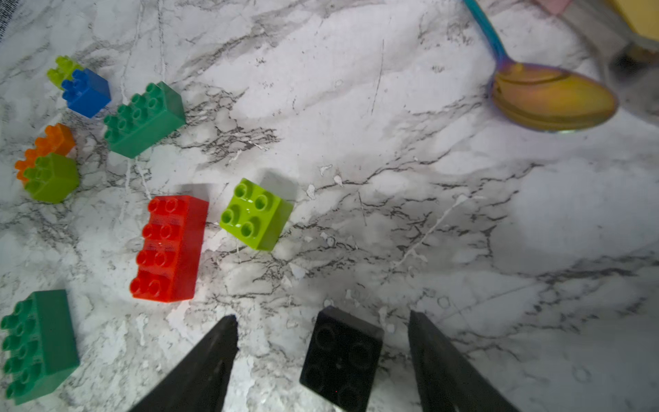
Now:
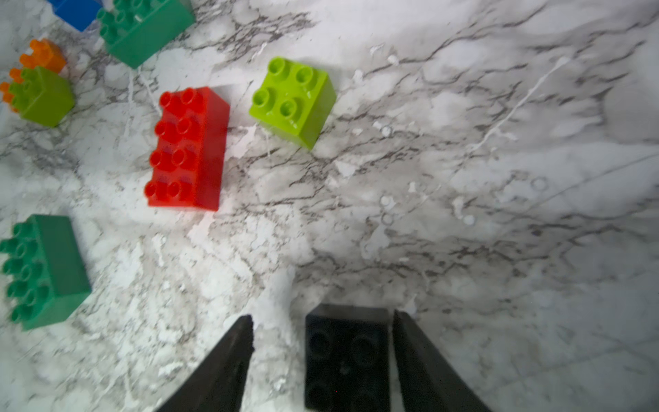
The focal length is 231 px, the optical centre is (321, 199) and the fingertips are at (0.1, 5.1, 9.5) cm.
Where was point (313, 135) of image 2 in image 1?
[272, 240]
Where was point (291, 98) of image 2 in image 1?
[251, 218]
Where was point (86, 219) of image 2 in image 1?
[80, 293]
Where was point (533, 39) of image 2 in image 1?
[441, 177]
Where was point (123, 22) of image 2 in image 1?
[124, 129]
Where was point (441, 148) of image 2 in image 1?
[372, 262]
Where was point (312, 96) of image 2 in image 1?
[268, 216]
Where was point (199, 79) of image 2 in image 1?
[185, 175]
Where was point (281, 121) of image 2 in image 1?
[242, 238]
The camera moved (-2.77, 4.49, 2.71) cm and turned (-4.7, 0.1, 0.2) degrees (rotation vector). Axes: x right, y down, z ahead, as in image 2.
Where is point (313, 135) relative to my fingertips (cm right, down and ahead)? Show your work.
Same point in image 1: (272, 240)
Lens distortion: small, but non-square pixels can throw off triangulation
Depth by eye ~ 12.1 cm
Right of the camera ~ -0.4 cm
Down from the camera ~ -3.2 cm
From the fingertips = (right, down, depth) - fingertips = (-0.4, -3.2, 12.1) - (0.1, 5.1, 9.5) = (-0.5, -8.3, 2.6) cm
Between the fingers? no
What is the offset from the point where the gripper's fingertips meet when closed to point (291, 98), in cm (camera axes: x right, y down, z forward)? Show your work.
Same point in image 1: (251, 218)
Lens distortion: small
With the camera's turn undone = (251, 218) rotated by (4.7, -0.1, -0.2) degrees = (251, 199)
Shift in y = 199 - 98 = 101 px
Pixels from centre = 199 - 199 = 0 px
Depth = (focal length * move down - pixels from centre * move ahead) / shift = (231 * 4.49 - 0 * 2.71) / 101 = (1037.19 - 0) / 101 = 1037.19 / 101 = 10.3 cm
Right of the camera ~ -1.3 cm
Down from the camera ~ -4.2 cm
From the fingertips = (right, down, depth) - fingertips = (-1.3, -4.2, 10.3) - (0.1, 5.1, 9.5) = (-1.4, -9.3, 0.8) cm
Between the fingers? no
